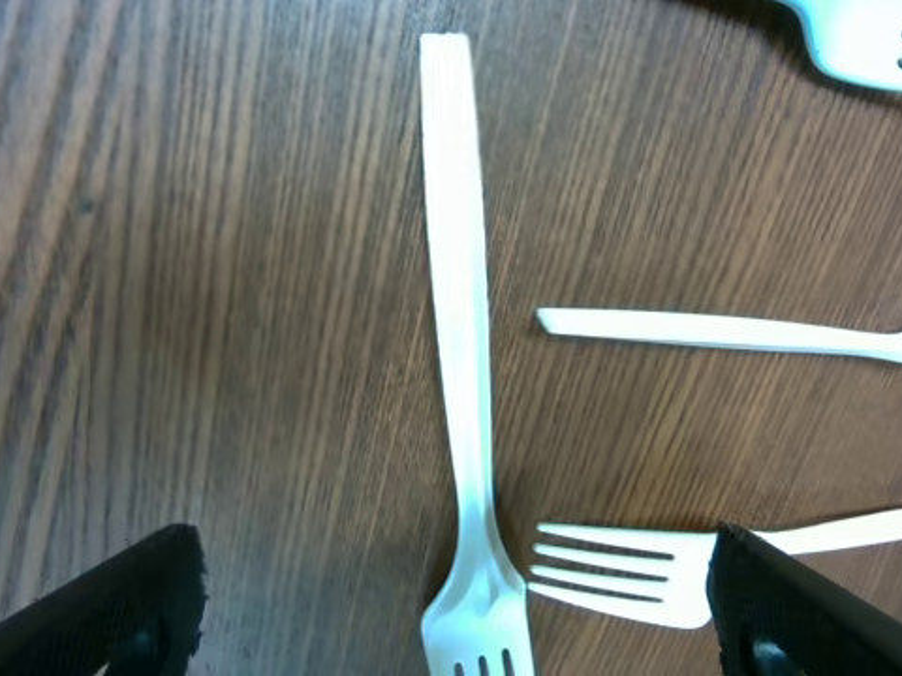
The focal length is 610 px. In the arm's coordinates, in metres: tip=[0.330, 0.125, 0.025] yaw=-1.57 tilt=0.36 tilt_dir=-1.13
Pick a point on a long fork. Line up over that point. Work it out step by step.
Long fork: pixel (463, 322)
Where the gripper would land: (393, 441)
Gap right in the picture ≈ 0.015 m
Gap up in the picture ≈ 0.026 m
Picture right, in the arm's axes = (cos(yaw), sin(yaw)) = (cos(-1.57), sin(-1.57)) = (0.001, -1.000)
Picture up, in the arm's axes = (-sin(yaw), cos(yaw)) = (1.000, 0.001)
Move = gap right × picture right + gap up × picture up = 0.015 × (0.001, -1.000) + 0.026 × (1.000, 0.001) = (0.026, -0.015) m
New position = tip + move = (0.330, 0.125) + (0.026, -0.015) = (0.356, 0.110) m
Distance to move = √(0.026² + (-0.015)²) = 0.030 m
Already lined up (within 0.02 m)? 0.030 ≥ 0.02, so no
